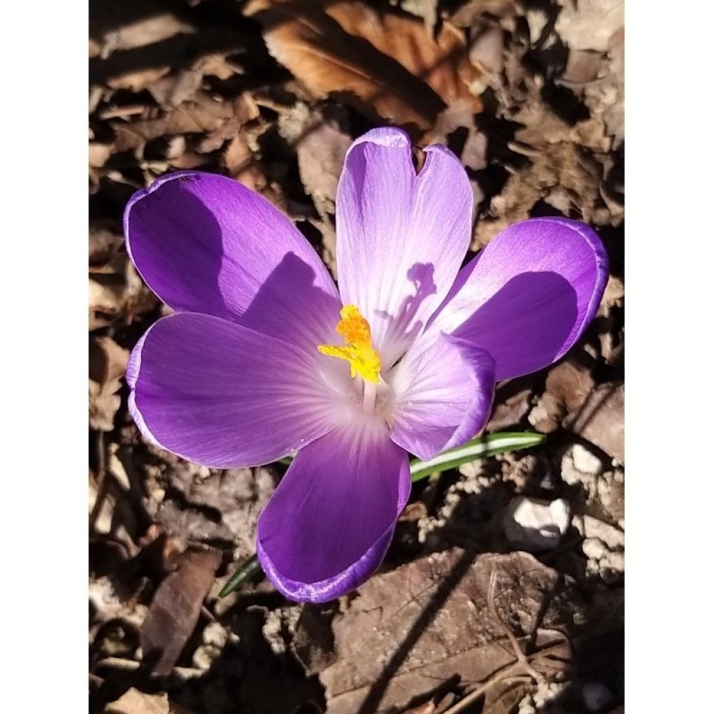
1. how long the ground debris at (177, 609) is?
2.0 cm.
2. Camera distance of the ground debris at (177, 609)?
20.2 cm.
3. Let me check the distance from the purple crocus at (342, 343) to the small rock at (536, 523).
4.7 cm.
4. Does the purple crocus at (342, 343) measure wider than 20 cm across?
No.
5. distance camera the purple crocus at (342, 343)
18.0 cm.
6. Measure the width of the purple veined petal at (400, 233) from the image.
1.8 cm.
